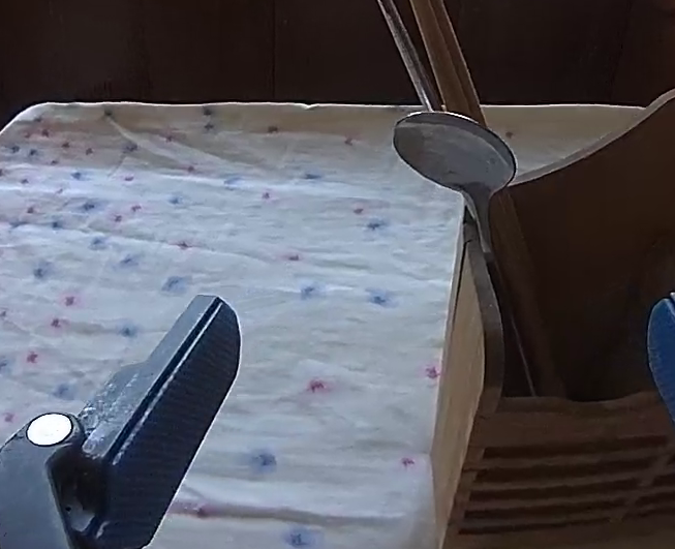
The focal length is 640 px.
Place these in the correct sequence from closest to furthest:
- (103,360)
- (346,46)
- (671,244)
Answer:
(671,244) < (103,360) < (346,46)

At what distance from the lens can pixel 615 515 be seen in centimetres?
22.5

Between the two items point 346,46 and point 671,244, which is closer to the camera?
point 671,244

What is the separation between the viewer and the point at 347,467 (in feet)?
0.928

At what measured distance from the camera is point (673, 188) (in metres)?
0.191

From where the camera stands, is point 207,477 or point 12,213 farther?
point 12,213

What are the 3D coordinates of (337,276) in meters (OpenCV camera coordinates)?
(0.000, 0.001, 0.373)

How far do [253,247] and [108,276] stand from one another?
9.1 centimetres

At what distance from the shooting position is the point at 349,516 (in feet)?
0.867

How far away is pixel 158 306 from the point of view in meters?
0.351

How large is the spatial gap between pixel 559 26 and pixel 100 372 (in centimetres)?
111.7

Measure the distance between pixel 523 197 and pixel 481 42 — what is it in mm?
1073

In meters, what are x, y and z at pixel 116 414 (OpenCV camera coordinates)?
(-0.033, 0.022, 0.089)

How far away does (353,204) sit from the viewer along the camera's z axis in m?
0.421

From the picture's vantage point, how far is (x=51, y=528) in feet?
0.221

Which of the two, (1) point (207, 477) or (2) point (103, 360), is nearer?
(1) point (207, 477)

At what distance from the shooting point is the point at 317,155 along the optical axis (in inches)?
17.81

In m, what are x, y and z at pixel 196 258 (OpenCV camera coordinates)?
(-0.085, -0.007, 0.381)

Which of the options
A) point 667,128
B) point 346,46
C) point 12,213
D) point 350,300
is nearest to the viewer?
point 667,128

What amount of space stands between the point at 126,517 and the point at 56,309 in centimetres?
29.4

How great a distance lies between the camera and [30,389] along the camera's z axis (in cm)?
30.2

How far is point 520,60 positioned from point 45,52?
98.0 centimetres

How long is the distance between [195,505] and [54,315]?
14.2cm
